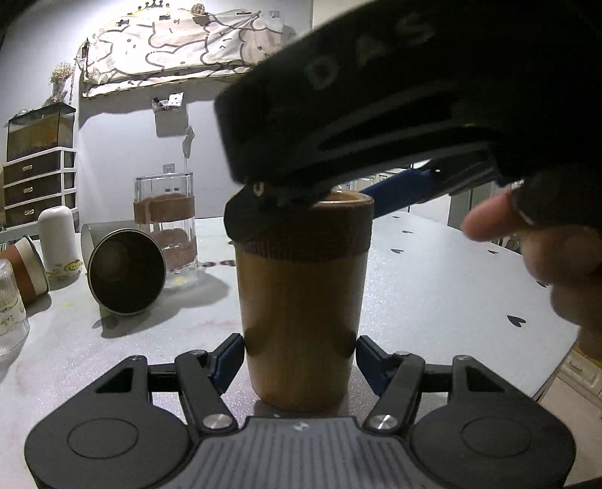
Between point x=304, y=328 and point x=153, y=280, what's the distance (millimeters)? 202 millimeters.
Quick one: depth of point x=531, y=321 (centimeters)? 24.9 centimeters.
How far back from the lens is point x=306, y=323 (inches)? 4.9 inches.
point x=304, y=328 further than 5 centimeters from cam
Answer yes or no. Yes.
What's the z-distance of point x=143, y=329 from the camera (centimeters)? 22.2 centimeters.
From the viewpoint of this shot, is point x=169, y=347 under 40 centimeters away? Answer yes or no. Yes.
